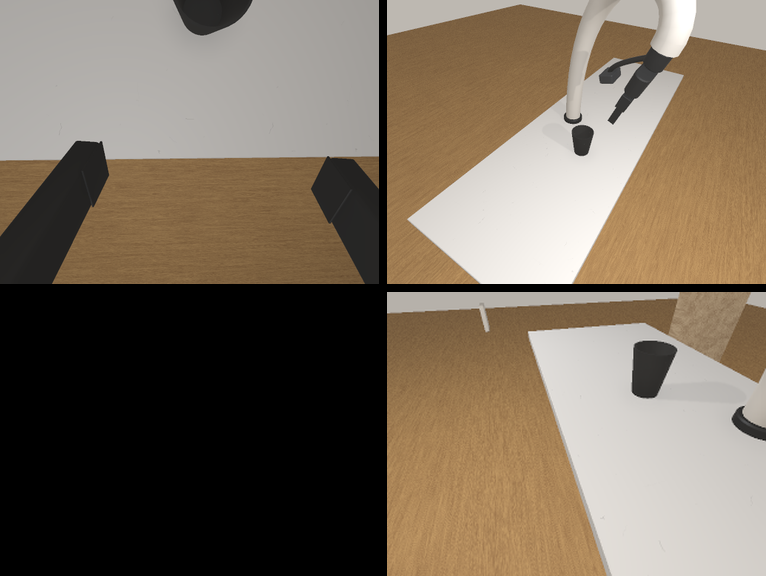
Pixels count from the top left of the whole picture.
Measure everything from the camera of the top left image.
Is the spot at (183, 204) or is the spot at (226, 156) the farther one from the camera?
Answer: The spot at (183, 204)
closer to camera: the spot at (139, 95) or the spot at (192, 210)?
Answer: The spot at (139, 95)
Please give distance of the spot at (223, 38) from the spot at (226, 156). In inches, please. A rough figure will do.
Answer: 7 inches
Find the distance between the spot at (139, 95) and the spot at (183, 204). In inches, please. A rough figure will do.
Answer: 33 inches
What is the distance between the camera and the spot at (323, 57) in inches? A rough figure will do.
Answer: 14 inches
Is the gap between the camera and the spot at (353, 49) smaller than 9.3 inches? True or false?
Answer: False
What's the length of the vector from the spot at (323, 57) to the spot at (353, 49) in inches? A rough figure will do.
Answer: 2 inches
